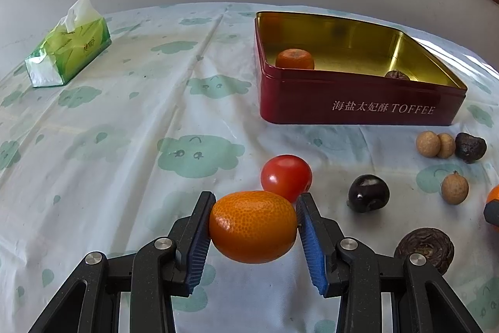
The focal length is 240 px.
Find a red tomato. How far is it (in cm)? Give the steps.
Pixel: (286, 178)
Edge pixels: (264, 165), (309, 187)
Apparent size = sqrt((309 - 264)^2 + (187 - 165)^2) = 50 px
Actual size ≈ 3.0 cm
Depth = focal length * actual size / apparent size = 240 * 3.0 / 50 = 14.4 cm
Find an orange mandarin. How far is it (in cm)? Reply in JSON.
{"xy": [253, 226], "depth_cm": 9.6}
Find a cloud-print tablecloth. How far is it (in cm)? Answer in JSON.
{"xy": [98, 145], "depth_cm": 17.8}
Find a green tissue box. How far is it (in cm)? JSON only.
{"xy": [69, 47], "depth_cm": 24.7}
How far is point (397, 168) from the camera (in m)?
0.171
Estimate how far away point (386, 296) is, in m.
0.101
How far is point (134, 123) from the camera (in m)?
0.199
